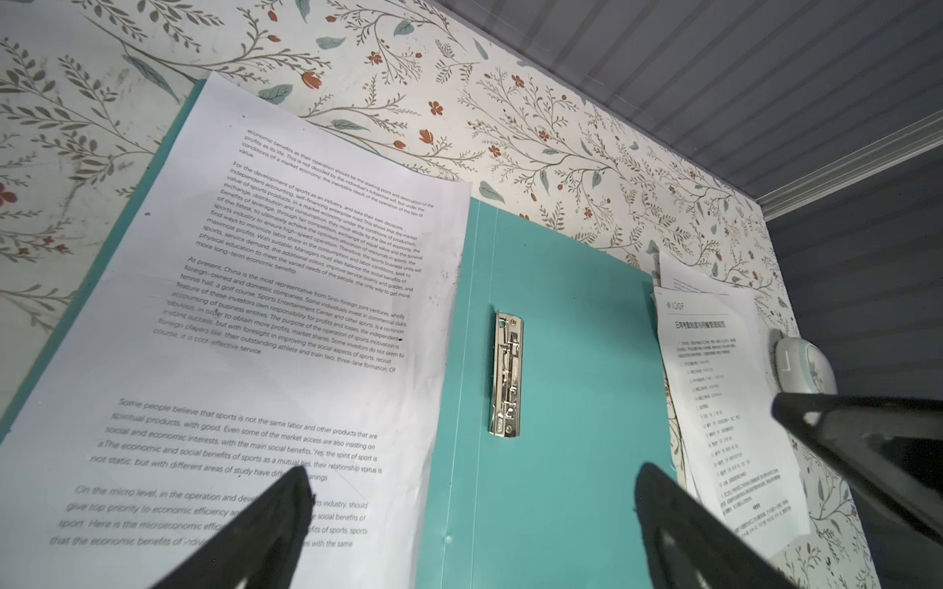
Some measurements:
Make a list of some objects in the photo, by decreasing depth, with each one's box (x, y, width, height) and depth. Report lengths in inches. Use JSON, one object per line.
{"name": "white printed paper", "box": [659, 253, 118, 150], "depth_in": 18.1}
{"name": "white printed paper", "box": [655, 287, 154, 270], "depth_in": 15.9}
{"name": "teal folder", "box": [416, 201, 257, 388], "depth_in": 10.6}
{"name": "white printed paper", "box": [0, 75, 470, 514], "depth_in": 8.9}

